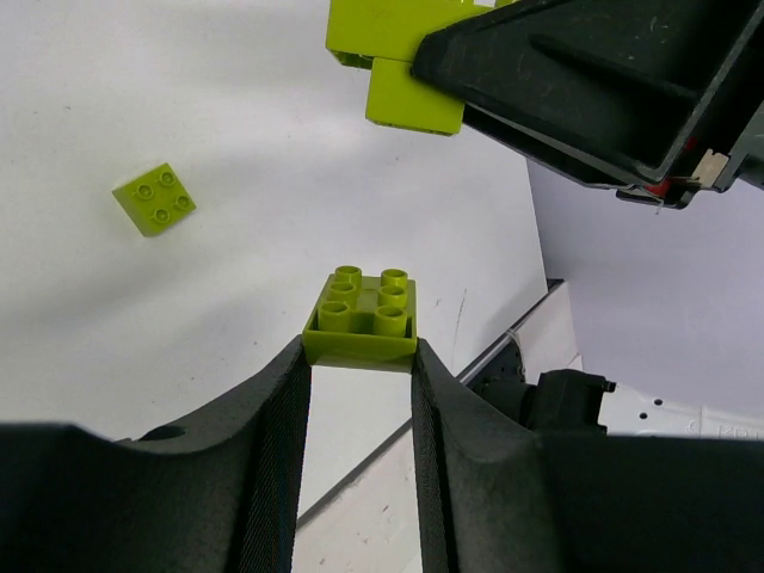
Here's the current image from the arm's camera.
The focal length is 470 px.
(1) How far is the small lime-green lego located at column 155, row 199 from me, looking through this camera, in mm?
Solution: 271 mm
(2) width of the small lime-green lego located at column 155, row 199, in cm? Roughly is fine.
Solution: 4 cm
